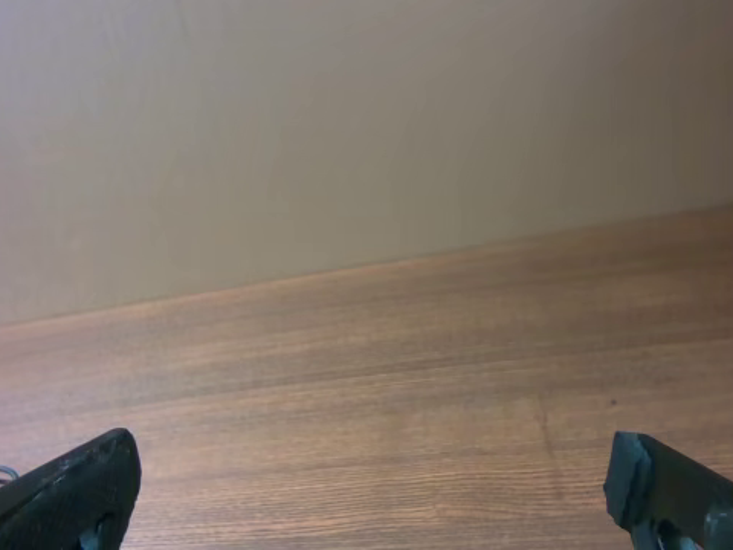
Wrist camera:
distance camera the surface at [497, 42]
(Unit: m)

0.514 meters

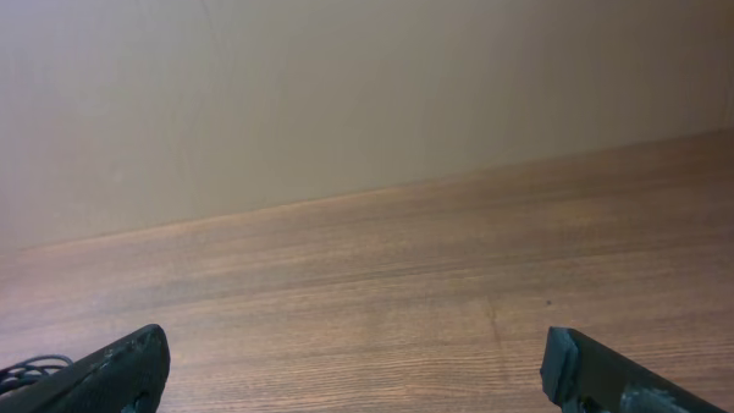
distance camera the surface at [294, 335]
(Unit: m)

0.370 meters

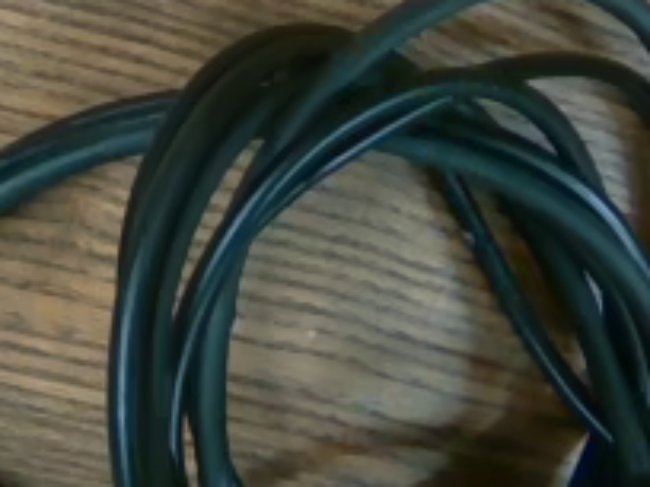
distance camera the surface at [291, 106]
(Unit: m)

0.121 meters

